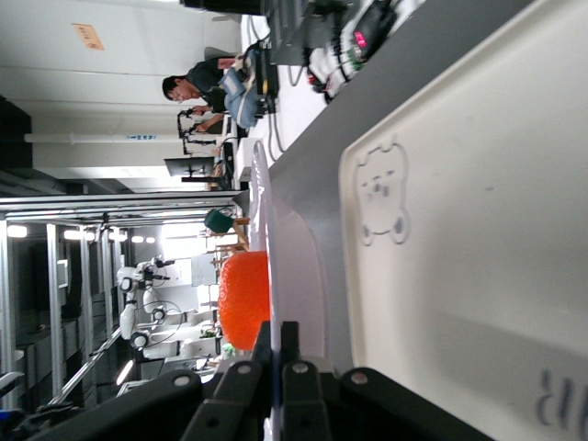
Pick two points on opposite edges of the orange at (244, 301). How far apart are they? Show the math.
Actual size ≈ 5.7 cm
Edge pixels: (244, 253), (244, 349)
Size in the image = 349 - 253 = 96 px
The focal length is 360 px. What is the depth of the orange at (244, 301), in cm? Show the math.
Distance from the camera = focal length * actual size / size in the image = 360 * 5.7 / 96 = 21.4 cm
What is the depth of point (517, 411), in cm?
19.5
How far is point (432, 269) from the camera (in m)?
0.270
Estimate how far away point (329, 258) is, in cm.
51.0
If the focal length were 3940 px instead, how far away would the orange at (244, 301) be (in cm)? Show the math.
Distance from the camera = focal length * actual size / size in the image = 3940 * 5.7 / 96 = 233.9 cm
